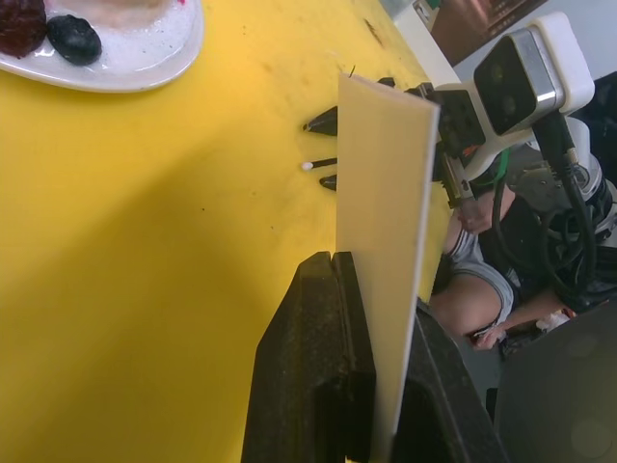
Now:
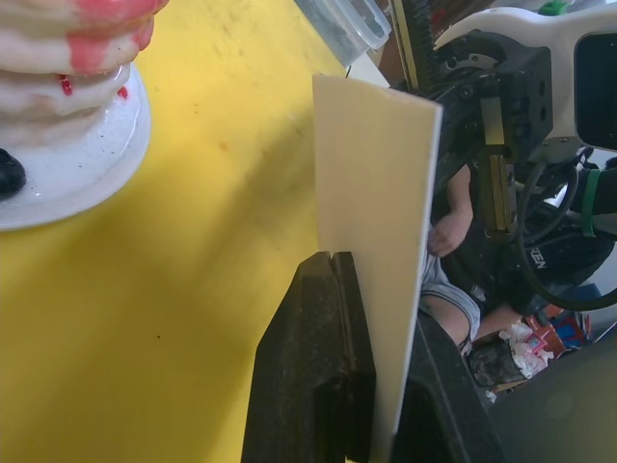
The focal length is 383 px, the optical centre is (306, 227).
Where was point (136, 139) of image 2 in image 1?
[191, 40]
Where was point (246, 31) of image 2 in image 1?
out of view
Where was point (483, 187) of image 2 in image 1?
moved
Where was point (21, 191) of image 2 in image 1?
[98, 59]
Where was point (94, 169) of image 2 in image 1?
[156, 57]
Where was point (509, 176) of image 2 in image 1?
moved
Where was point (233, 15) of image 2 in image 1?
out of view
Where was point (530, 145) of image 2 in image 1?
moved
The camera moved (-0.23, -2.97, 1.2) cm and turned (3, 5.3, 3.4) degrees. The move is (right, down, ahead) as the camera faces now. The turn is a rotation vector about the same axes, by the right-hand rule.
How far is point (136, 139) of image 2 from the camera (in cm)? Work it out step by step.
Match in image 1: (191, 40)
Lens distortion: small
Corrected for the turn = (191, 40) rotated by (-3, -5.3, -3.4) degrees = (144, 67)
Disparity in y = 67 - 139 = -72 px
Pixels from centre = 67 - 227 = -160 px
Depth = (focal length × move down - pixels from centre × move ahead) / disparity = (383 × (-2.97) - (-160) × 1.2) / (-72) = (-1137.51 - (-192)) / (-72) = -945.51 / (-72) = 13.1 cm
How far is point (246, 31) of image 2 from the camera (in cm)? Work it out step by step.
Match in image 1: out of view, so can't triangulate
Depth ≈ 25.2 cm
